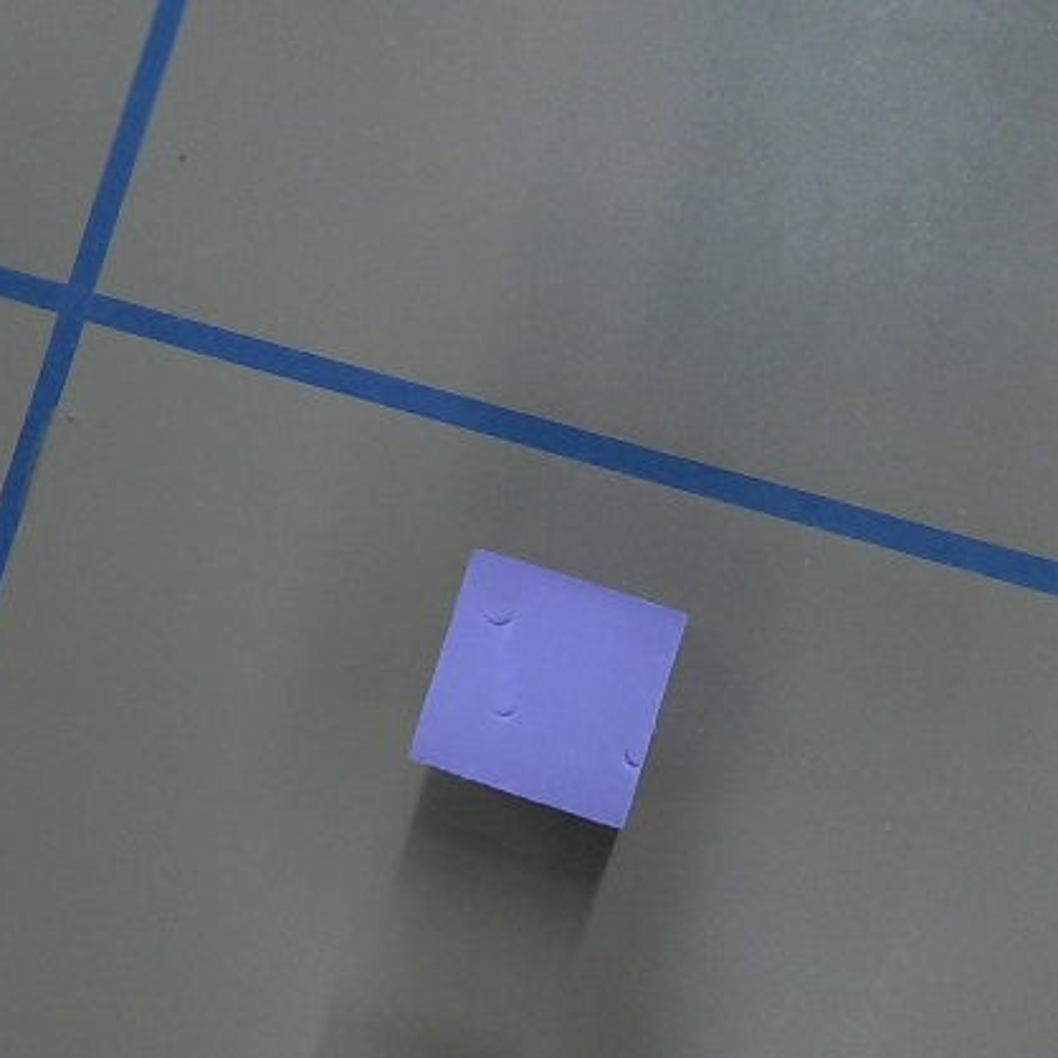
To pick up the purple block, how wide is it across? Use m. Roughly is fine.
About 0.06 meters.
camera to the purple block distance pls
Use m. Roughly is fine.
Roughly 0.32 meters.
